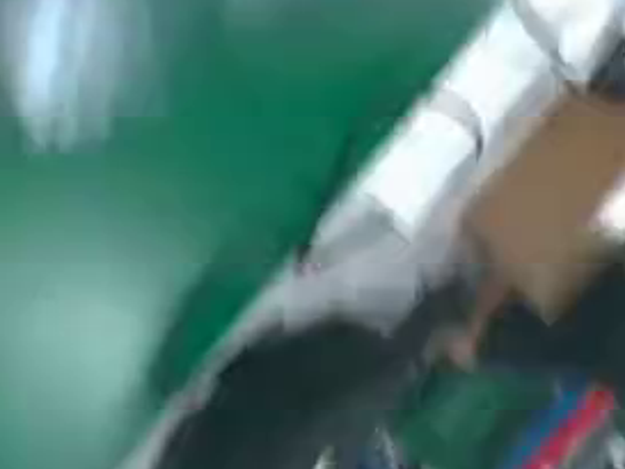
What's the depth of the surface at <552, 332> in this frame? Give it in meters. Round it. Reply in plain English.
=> About 1.16m from the camera.
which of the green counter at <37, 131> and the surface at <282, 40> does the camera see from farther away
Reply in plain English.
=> The surface at <282, 40> is deeper.
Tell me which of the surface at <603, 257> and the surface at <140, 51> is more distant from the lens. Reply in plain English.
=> The farther one is the surface at <603, 257>.
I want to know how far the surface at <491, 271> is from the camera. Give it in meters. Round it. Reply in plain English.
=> 1.13m.
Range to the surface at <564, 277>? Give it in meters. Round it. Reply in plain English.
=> Roughly 1.10m.
